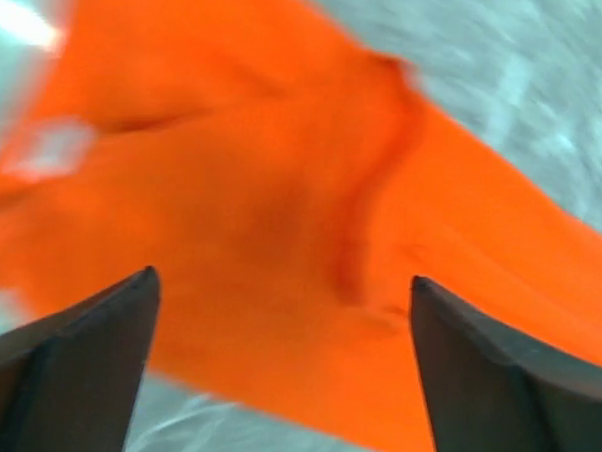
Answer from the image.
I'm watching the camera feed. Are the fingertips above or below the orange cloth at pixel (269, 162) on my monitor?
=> below
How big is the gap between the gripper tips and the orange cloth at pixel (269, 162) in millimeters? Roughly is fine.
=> 130
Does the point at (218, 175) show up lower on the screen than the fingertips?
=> no
